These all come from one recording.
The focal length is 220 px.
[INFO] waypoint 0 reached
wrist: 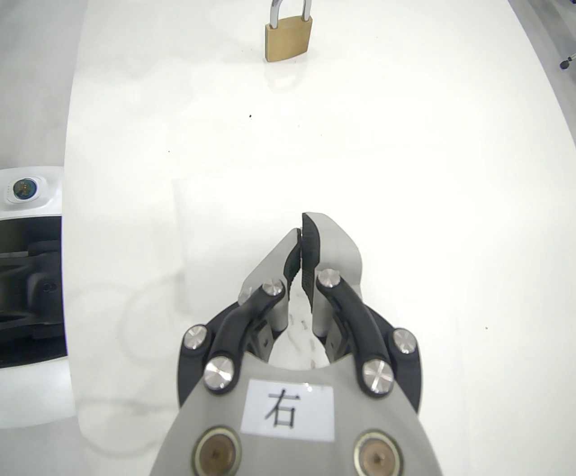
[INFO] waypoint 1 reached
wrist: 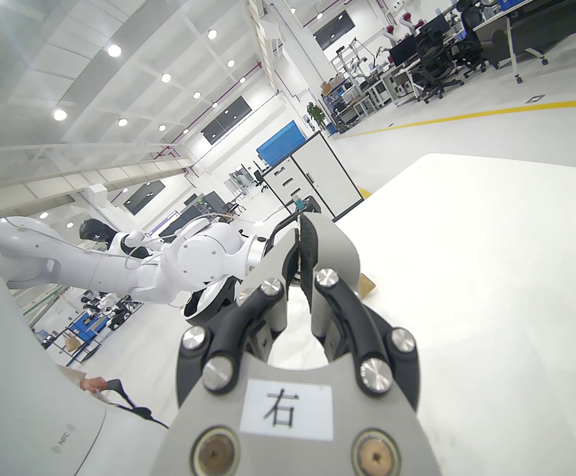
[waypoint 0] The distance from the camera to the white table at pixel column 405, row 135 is 210 mm.
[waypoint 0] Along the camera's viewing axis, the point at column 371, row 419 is 48 mm out.
